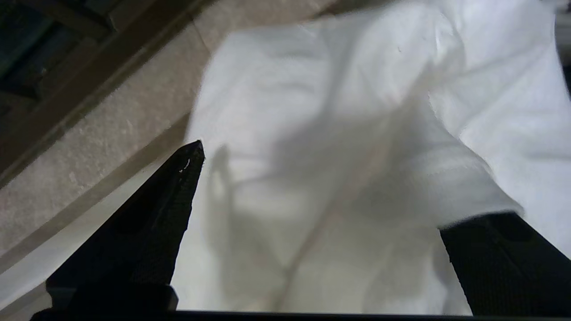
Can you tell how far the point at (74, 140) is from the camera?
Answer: 0.398 metres
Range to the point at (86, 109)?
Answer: 0.382 metres
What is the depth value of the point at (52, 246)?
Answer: 0.557 metres
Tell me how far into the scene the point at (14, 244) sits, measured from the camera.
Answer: 0.430 metres
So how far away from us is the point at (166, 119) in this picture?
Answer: 0.355 metres
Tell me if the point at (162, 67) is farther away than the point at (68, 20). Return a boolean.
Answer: True
